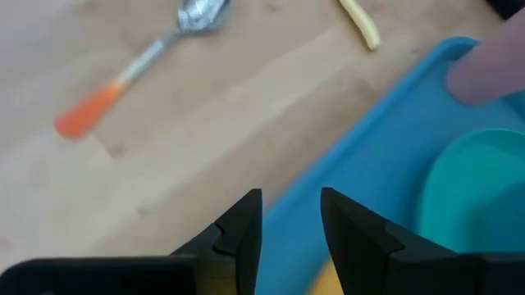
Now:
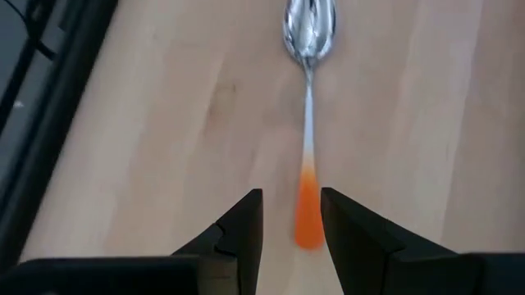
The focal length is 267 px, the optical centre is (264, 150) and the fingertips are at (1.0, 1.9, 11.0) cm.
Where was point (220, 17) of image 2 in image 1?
out of view
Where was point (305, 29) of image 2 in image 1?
[194, 1]
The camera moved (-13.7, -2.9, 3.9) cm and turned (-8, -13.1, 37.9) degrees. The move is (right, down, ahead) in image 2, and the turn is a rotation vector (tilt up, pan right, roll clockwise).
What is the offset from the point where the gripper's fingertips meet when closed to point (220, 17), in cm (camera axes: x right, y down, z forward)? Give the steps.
Match in image 1: out of view, so can't triangulate
Depth by eye ~ 23.2 cm
Right of the camera = (x - centre x) * depth / focal length = (220 - 264) * 23.2 / 267 = -3.8 cm
Down from the camera = (y - centre y) * depth / focal length = (17 - 150) * 23.2 / 267 = -11.6 cm
From the fingertips = (right, down, depth) - fingertips = (-3.8, -11.6, 23.2) - (1.0, 1.9, 11.0) = (-4.8, -13.5, 12.2) cm
Between the fingers? no
